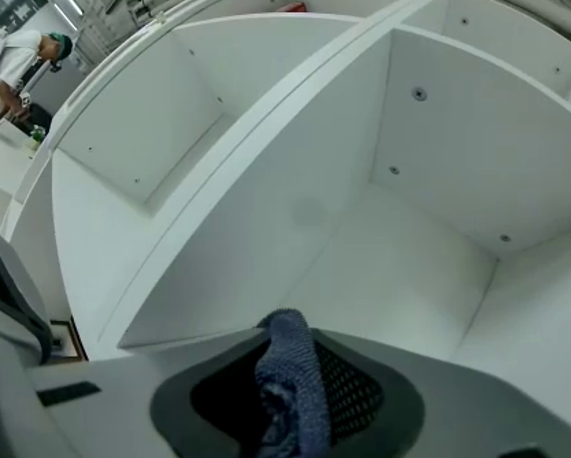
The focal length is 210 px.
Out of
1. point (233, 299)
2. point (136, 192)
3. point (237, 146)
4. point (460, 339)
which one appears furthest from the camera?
point (136, 192)

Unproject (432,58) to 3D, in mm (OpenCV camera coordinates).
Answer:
(116, -140, 116)

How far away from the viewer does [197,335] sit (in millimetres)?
146

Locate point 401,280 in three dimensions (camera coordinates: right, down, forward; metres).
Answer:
(0.170, 0.076, 0.273)

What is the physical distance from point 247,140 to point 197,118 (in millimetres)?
452

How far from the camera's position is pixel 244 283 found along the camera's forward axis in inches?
6.52

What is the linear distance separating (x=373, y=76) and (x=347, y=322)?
0.973 ft

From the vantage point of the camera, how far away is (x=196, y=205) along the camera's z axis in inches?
3.90

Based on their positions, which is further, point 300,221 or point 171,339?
point 300,221

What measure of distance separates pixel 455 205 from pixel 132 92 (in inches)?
22.79

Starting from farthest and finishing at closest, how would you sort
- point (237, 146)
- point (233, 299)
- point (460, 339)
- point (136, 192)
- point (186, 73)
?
1. point (136, 192)
2. point (186, 73)
3. point (460, 339)
4. point (233, 299)
5. point (237, 146)

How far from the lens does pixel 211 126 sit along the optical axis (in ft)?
1.607

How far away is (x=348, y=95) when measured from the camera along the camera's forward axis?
0.427 ft

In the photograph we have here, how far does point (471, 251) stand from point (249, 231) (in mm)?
334

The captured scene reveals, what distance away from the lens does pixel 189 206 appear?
100 mm

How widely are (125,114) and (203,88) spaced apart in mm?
181

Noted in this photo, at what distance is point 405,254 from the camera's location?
28.2cm

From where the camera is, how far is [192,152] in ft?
1.567

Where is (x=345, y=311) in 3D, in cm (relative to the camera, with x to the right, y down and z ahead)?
(8.7, 12.1, 28.2)

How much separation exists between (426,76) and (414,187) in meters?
0.168

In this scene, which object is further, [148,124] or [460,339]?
[148,124]

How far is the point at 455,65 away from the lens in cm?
10.6

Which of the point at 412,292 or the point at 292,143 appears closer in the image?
the point at 292,143
